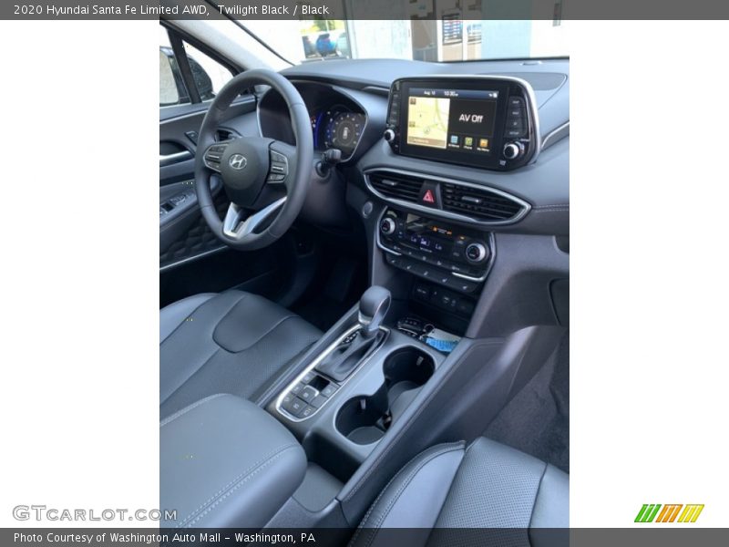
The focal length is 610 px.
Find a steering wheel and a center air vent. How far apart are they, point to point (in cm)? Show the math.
Steering wheel: at (253, 168), depth ≈ 113.5 cm
Center air vent: at (449, 198), depth ≈ 105.2 cm
Difference in the image plane ≈ 35.9 cm
Depth difference = 113.5 - 105.2 = 8.3 cm
Distance = √(difference in the image plane² + depth difference²) = √(35.9² + 8.3²) = 36.8 cm
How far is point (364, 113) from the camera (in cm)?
122.2
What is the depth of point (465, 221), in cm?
103.5
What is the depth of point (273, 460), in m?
0.737
